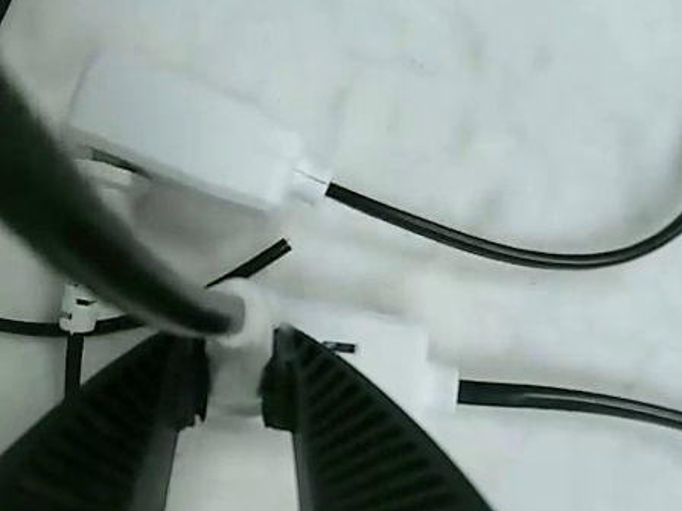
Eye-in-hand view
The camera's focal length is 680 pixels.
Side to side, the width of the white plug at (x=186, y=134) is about 20 millimeters.
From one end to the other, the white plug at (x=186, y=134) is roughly 54 millimeters.
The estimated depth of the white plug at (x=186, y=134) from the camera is 137 millimeters.
